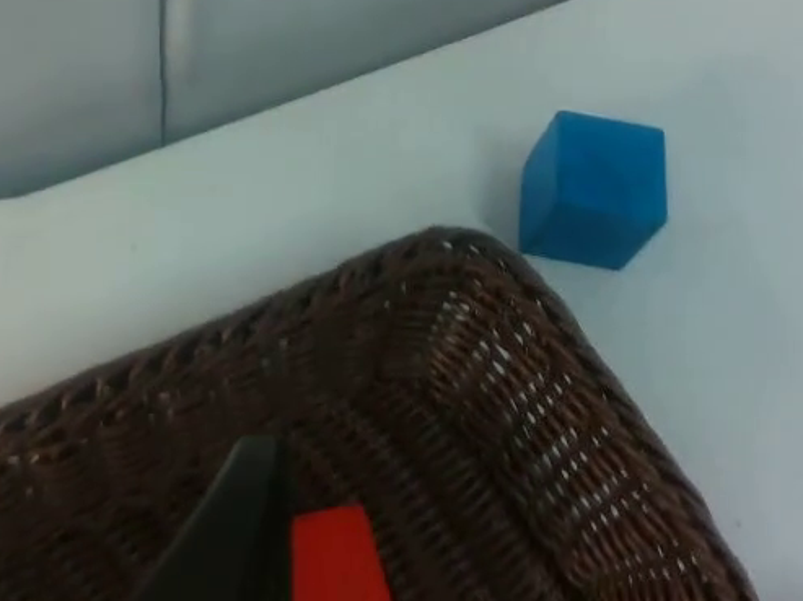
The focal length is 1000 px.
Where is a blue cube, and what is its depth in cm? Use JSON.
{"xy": [595, 189], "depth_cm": 42.2}
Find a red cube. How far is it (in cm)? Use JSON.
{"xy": [336, 561], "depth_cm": 31.6}
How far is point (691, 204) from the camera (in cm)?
48.7
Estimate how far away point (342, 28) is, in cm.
51.5
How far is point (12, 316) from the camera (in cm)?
41.2
